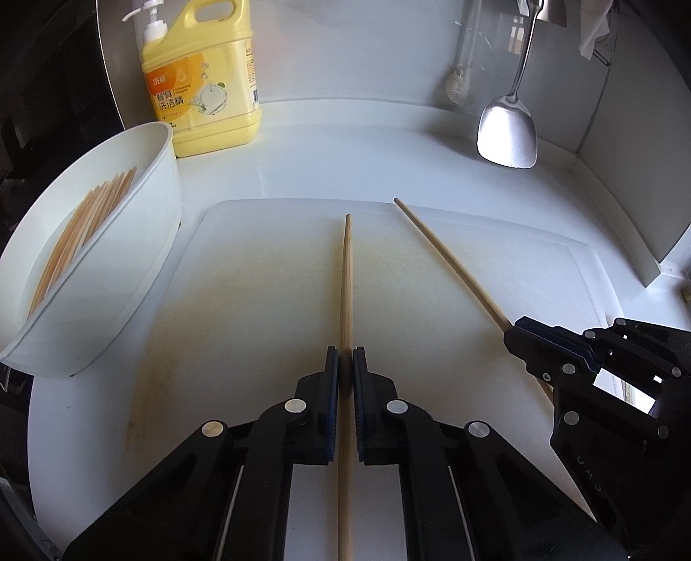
Q1. The board at column 241, row 310 closer than the desk at column 345, row 163?
A1. yes

Q2. What's the distance from my viewpoint to the chopstick at column 345, row 275 (cm)?
A2. 15.7 cm

Q3. Between the surface at column 314, row 470 and the surface at column 439, row 276, which is at greater depth?
A3. the surface at column 439, row 276

Q4. Report the depth value at the surface at column 485, row 376. [cm]
A4. 12.5 cm

Q5. How far does the surface at column 527, row 235 lie from the point of view of this shot (cm)?
A5. 19.3 cm

Q6. Let me know the depth of the surface at column 520, row 269. [cm]
A6. 17.0 cm

Q7. What's the distance from my viewpoint to the surface at column 391, row 403 (cm)?
A7. 7.9 cm

Q8. What's the distance to the surface at column 295, row 477 from the camera position (cm)?
A8. 9.8 cm

